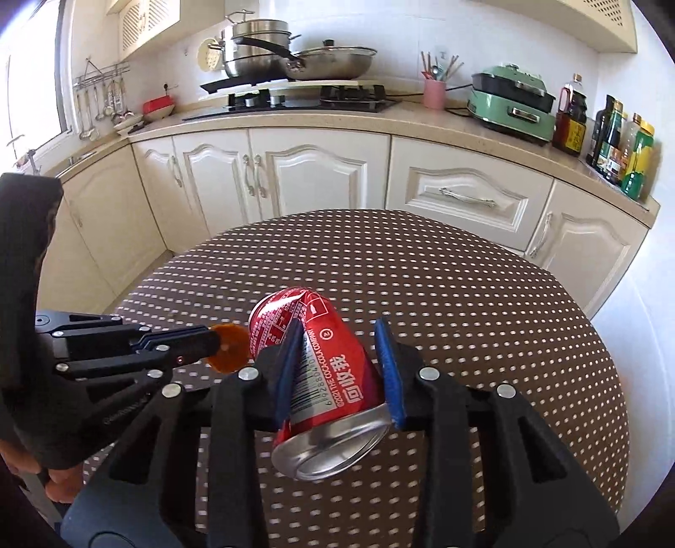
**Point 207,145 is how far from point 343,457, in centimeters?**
91.2 cm

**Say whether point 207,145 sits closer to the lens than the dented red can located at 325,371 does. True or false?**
false

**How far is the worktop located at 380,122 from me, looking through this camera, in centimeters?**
51.7 cm

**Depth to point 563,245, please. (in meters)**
0.494 m

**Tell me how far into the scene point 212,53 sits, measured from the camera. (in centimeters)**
97.7 cm

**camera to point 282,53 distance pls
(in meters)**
0.552 m

